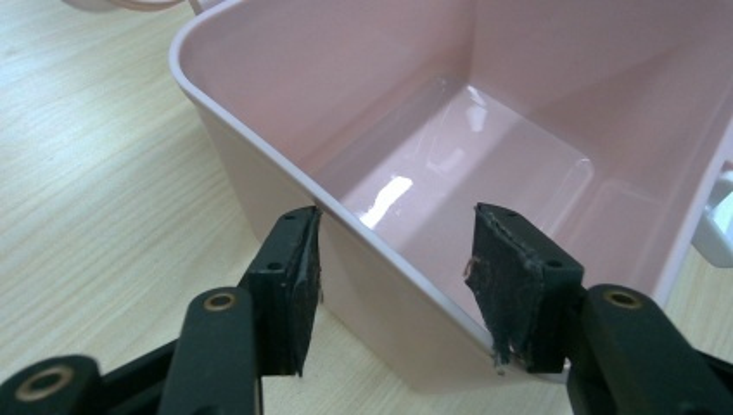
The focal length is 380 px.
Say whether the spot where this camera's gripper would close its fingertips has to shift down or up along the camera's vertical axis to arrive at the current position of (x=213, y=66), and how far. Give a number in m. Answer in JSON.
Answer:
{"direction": "up", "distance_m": 0.055}

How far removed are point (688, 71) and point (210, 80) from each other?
0.229m

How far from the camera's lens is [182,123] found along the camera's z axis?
0.267 metres

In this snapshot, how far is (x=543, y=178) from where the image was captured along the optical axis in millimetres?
260

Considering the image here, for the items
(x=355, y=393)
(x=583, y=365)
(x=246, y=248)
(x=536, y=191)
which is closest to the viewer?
(x=583, y=365)

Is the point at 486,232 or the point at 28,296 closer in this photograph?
the point at 486,232

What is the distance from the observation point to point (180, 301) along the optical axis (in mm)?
203

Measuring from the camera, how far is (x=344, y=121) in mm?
236

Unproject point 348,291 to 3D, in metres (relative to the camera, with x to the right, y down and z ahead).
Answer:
(-0.006, 0.032, 0.140)

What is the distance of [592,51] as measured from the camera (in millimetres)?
223

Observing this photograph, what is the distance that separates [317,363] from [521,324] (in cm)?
14.5

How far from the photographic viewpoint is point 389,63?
236 millimetres

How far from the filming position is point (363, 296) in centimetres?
12.2

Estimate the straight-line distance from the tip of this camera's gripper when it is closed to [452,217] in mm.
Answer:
135

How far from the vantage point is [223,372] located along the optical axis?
5.0 centimetres

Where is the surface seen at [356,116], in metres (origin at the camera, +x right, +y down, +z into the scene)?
(-0.005, -0.059, 0.244)

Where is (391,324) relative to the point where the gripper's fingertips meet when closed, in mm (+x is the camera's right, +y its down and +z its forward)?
(-2, 31, 8)

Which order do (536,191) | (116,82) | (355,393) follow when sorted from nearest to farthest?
1. (355,393)
2. (536,191)
3. (116,82)

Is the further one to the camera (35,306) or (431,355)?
(35,306)

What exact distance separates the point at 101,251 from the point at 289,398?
0.450 feet

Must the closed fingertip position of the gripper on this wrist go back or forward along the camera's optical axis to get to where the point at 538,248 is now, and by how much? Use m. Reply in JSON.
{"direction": "back", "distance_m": 0.039}

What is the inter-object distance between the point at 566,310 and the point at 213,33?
0.124 m

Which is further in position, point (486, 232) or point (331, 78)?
point (331, 78)

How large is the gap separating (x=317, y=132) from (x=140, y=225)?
0.120 metres

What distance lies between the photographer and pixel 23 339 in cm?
18.7

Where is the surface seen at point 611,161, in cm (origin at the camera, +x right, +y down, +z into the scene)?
(16.5, -3.0, 24.9)

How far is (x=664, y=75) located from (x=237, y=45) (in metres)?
0.219
